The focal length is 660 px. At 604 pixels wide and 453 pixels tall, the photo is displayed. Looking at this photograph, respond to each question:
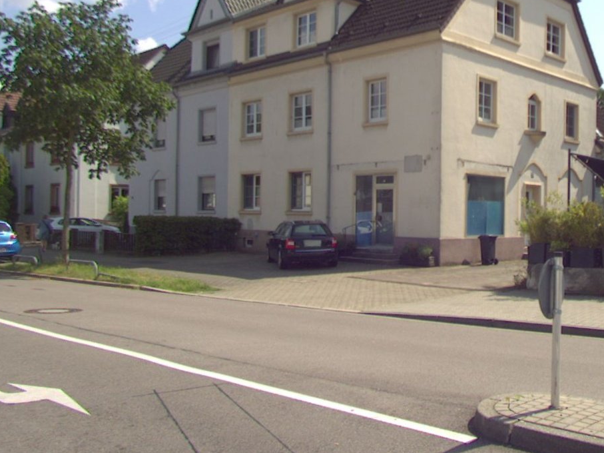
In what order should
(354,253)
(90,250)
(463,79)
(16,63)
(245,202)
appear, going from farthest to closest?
(90,250) > (245,202) > (354,253) > (463,79) > (16,63)

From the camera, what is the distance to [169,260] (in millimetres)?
26718

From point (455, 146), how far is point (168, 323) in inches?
502

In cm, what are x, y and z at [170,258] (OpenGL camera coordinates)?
(-504, -119, -2746)

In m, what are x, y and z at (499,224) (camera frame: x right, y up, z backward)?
(6.81, 0.05, -22.25)

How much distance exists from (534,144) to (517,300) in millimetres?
12365

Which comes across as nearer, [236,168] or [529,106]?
[529,106]

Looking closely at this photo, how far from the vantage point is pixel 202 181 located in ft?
103

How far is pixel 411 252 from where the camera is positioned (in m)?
20.6

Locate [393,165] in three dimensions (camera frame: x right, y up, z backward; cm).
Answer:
(301, 195, -2175)

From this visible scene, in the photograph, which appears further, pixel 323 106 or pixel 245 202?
pixel 245 202

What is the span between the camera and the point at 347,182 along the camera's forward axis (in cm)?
2351

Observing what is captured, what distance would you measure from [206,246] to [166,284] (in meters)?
11.7

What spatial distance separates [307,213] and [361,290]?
10145mm

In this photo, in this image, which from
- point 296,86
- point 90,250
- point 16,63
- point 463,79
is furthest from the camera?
point 90,250

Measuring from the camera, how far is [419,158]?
68.3ft

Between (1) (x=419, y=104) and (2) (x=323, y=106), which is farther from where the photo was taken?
(2) (x=323, y=106)

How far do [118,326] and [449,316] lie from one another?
16.4 ft

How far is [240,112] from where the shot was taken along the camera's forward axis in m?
28.7

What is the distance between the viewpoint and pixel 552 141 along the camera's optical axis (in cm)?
2435

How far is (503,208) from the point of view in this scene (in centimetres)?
2231

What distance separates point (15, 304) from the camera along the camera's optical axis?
13.3 meters

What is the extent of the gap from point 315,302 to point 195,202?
1868 centimetres
